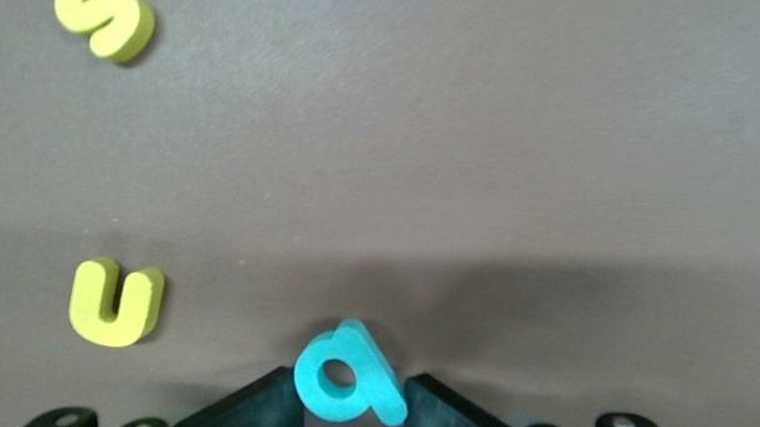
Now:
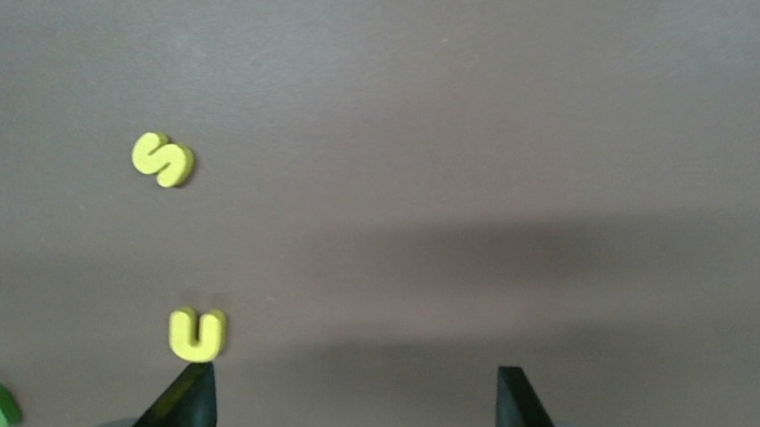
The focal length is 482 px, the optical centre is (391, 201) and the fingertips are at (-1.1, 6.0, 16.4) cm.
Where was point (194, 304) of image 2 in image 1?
[119, 255]
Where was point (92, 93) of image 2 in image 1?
out of view
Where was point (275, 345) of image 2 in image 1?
[234, 337]
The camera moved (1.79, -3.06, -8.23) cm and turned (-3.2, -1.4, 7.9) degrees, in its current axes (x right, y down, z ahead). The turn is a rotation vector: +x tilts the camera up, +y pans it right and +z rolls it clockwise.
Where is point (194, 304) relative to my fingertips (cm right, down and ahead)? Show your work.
Match in image 1: (119, 255)
Lens distortion: small
Without the rotation = (119, 255) rotated by (3.2, 1.4, -7.9) degrees = (144, 263)
Parallax in x = 144 - 194 = -50 px
Pixels from centre = 144 - 391 = -247 px
Depth = (focal length · move right - pixels from centre · move ahead) / parallax = (482 · 1.79 - (-247) · (-8.23)) / (-50) = (862.78 - 2032.81) / (-50) = -1170.03 / (-50) = 23.4 cm
Right of the camera = (x - centre x) · depth / focal length = (194 - 391) · 23.4 / 482 = -9.6 cm
Down from the camera = (y - centre y) · depth / focal length = (304 - 201) · 23.4 / 482 = 5.0 cm
From the fingertips = (right, down, depth) - fingertips = (-9.6, 5.0, 23.4) - (-1.1, 6.0, 16.4) = (-8.5, -1.0, 7.0) cm
Between the fingers? no
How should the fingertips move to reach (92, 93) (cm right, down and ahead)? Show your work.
Match in image 1: out of view, so can't triangulate
Depth by eye ≈ 22.1 cm
Right of the camera ≈ -13.9 cm
Down from the camera ≈ -5.0 cm
From the fingertips = (right, down, depth) - fingertips = (-13.9, -5.0, 22.1) - (-1.1, 6.0, 16.4) = (-12.8, -11.0, 5.7) cm
Between the fingers? no
